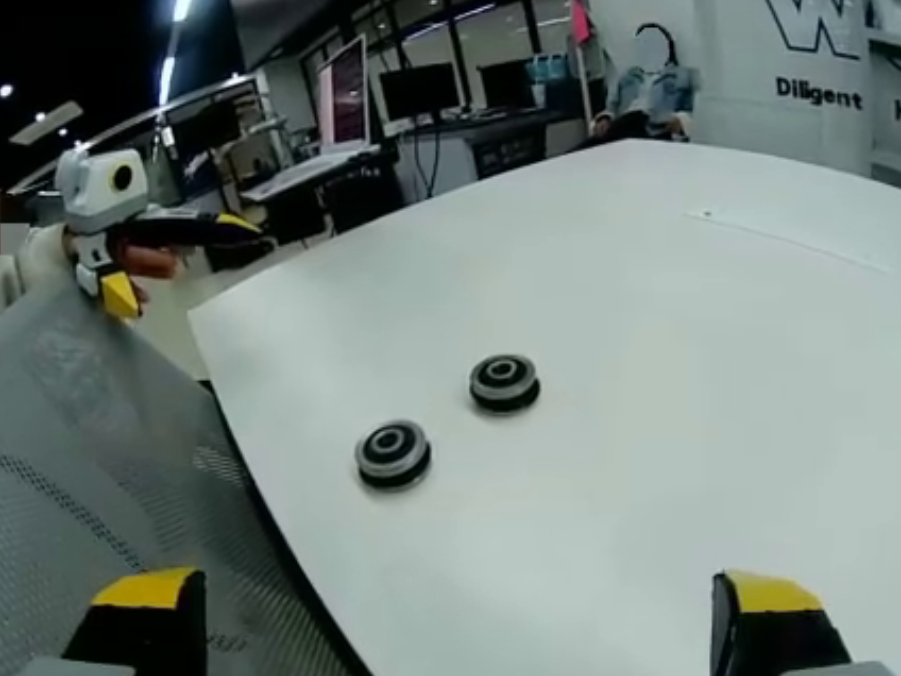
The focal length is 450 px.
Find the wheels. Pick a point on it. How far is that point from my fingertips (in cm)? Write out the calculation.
Where the fingertips would meet: pixel (459, 570), depth: about 12.5 cm
Wheels: pixel (394, 453), depth: about 24.0 cm
Forward = object depth - fingertip depth = 24.0 - 12.5 = 11.5 cm
Right of the fingertips: about -3.2 cm
Down from the fingertips: about -1.4 cm
Straight-line distance = sqrt(forward^2 + right^2 + down^2) = sqrt(11.5^2 + (-3.2)^2 + (-1.4)^2) = 12.0 cm
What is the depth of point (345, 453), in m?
0.28
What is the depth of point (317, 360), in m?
0.38
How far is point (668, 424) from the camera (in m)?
0.24
